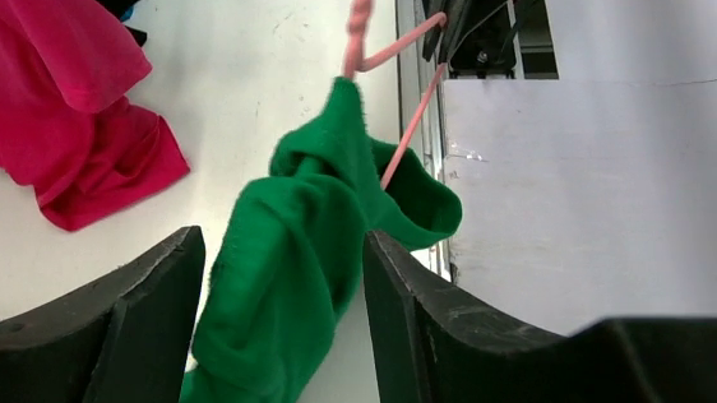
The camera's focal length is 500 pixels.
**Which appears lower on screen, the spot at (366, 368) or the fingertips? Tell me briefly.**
In the image, the spot at (366, 368) appears lower than the fingertips.

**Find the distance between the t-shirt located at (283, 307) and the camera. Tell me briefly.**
Its depth is about 153mm.

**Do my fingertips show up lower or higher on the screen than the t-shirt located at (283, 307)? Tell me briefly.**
In the 2D image, the fingertips appear higher than the t-shirt located at (283, 307).

